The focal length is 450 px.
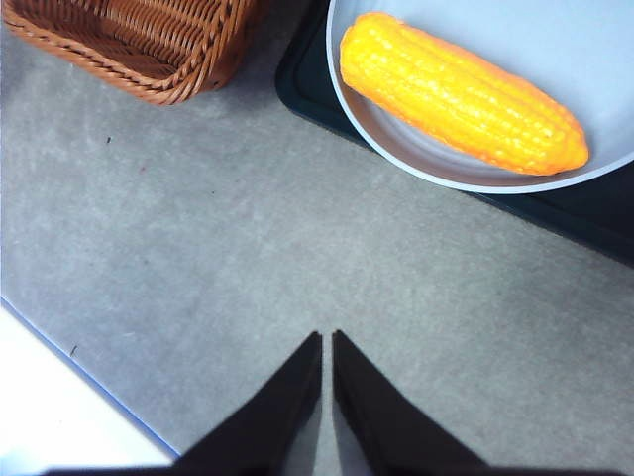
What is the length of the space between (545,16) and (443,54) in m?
0.07

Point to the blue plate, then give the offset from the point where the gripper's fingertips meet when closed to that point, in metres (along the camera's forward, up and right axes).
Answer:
(594,41), offset (0.111, 0.132, 0.140)

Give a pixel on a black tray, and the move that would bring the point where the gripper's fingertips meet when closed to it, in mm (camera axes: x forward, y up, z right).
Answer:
(308,80), offset (164, 130, -11)

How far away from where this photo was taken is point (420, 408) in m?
0.24

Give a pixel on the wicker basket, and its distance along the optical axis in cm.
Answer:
(150, 45), 32.8 cm

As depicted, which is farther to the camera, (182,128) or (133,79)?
(182,128)

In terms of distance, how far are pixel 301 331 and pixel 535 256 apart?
0.447 feet

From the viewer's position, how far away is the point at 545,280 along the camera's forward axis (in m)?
0.23

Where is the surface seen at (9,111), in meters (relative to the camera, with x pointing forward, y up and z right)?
(0.381, 0.107, -0.269)

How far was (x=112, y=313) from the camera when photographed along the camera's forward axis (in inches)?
12.42

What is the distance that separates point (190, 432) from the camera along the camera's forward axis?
28.3 cm

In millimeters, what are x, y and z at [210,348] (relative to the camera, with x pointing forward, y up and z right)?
(286, -72, -73)

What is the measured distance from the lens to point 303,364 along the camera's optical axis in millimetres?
99

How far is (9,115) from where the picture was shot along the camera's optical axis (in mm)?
380

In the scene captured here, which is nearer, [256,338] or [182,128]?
[256,338]

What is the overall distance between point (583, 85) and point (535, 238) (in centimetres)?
8.3

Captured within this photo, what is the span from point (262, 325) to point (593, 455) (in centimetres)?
18.5

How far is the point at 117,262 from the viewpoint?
320mm

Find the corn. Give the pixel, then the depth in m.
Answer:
(461, 90), 0.213 m

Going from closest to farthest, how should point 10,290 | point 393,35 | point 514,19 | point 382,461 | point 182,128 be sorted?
point 382,461, point 393,35, point 514,19, point 182,128, point 10,290

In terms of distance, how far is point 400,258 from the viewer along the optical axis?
10.04 inches
